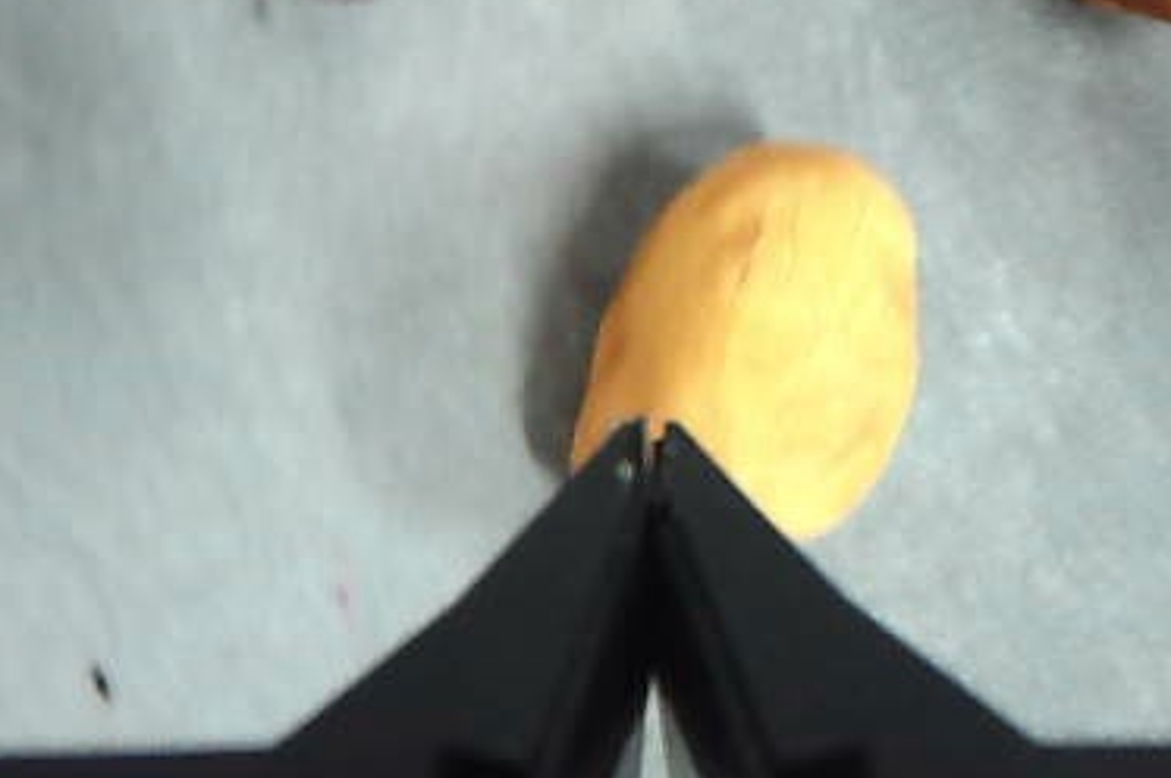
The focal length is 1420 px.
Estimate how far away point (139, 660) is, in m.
0.242
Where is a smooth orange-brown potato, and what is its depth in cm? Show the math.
Location: (755, 321)
Opposite edges: (623, 281), (919, 375)
Size in pixels = √((919 − 623)² + (375 − 281)²) = 311 px
Actual size ≈ 6.1 cm
Depth = focal length × actual size / size in pixels = 1420 × 6.1 / 311 = 27.9 cm
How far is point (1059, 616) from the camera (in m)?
0.357
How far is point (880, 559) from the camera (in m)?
0.331
